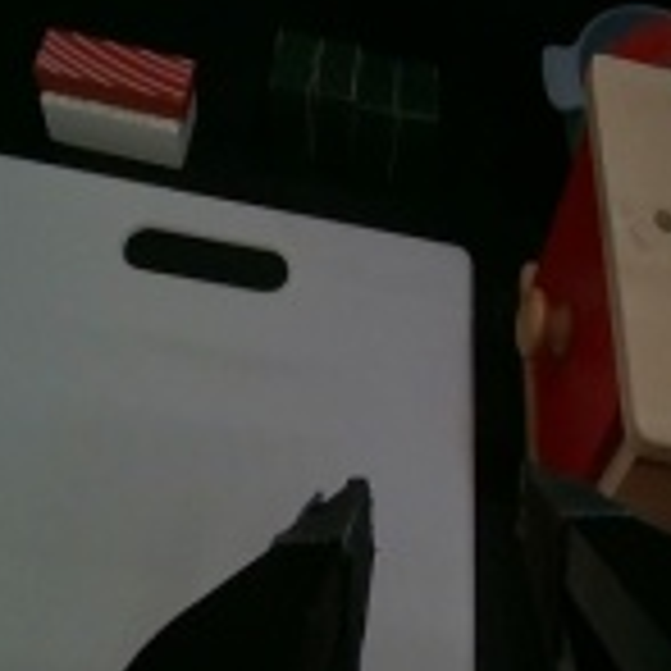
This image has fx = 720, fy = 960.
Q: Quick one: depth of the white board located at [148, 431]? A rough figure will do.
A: Close to 12 inches.
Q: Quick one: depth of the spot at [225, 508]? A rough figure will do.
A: Close to 12 inches.
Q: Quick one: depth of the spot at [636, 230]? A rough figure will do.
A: Close to 10 inches.
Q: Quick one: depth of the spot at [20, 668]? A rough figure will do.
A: Close to 10 inches.
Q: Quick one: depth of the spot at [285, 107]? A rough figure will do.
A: Close to 15 inches.
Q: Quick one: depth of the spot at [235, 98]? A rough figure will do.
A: Close to 17 inches.
